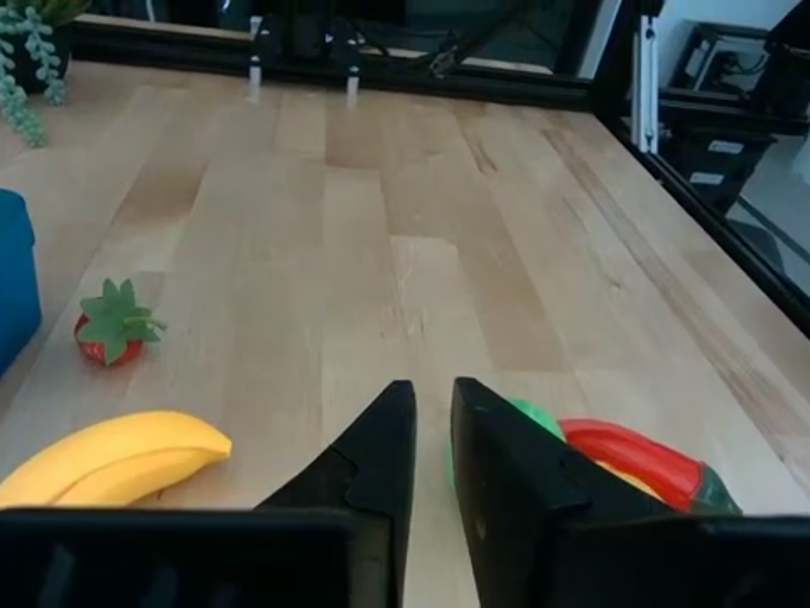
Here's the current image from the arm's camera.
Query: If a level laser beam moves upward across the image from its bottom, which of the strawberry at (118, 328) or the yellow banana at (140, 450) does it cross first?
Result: the yellow banana
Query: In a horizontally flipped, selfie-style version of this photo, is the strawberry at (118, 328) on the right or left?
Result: right
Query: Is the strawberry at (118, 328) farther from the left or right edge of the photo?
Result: right
